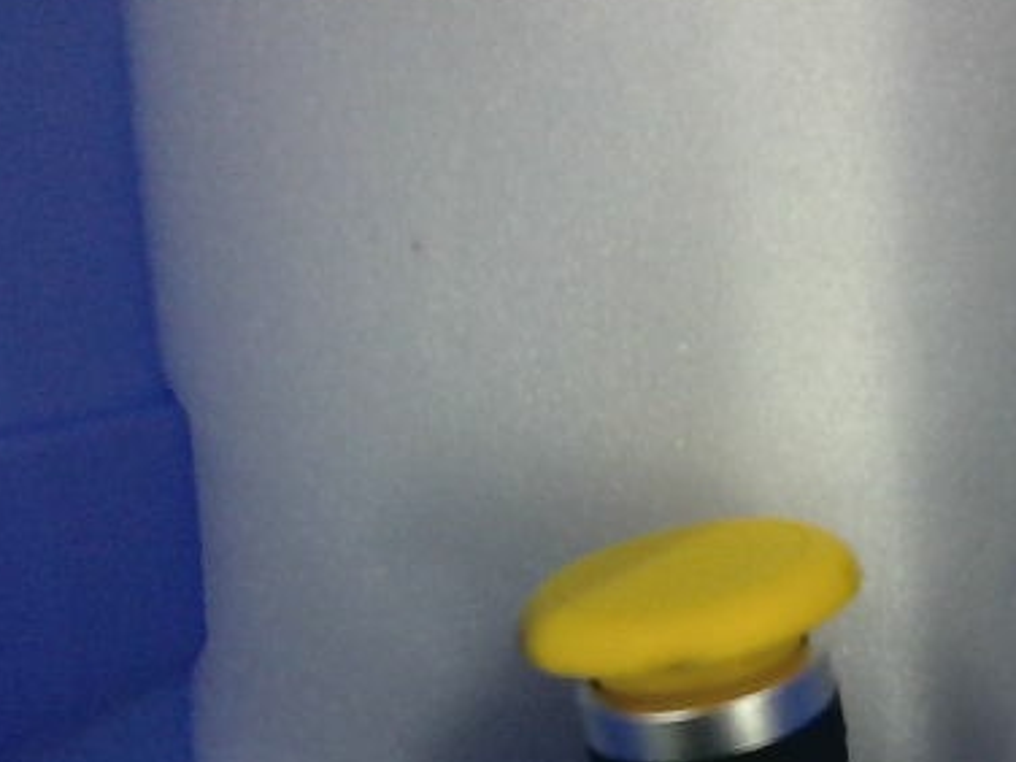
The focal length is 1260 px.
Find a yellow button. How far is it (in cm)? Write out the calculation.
Position in the image: (682, 614)
Edge pixels: (524, 645), (856, 584)
Span in the image = √((856 - 524)² + (645 - 584)²) = 338 px
True span ≈ 3.8 cm
Depth = focal length · true span / span in the image = 1260 · 3.8 / 338 = 14.2 cm
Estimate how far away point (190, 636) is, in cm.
16.5
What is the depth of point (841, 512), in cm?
16.2
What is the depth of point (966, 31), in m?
0.153
